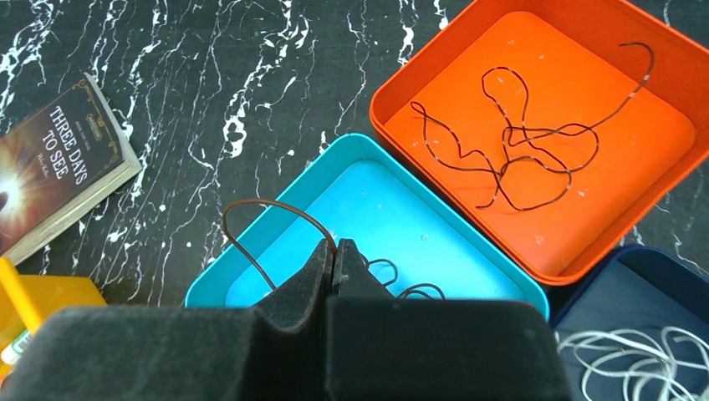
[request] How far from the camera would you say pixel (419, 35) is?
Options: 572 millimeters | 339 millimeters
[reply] 339 millimeters
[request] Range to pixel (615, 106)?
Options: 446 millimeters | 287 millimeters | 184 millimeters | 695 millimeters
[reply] 287 millimeters
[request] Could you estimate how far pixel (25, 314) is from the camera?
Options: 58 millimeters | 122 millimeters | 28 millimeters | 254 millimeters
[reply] 254 millimeters
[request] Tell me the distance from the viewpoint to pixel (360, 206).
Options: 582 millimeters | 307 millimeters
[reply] 307 millimeters
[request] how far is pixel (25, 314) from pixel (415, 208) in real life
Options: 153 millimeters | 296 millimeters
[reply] 296 millimeters
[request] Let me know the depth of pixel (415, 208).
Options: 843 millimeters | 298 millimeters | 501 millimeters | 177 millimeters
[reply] 298 millimeters
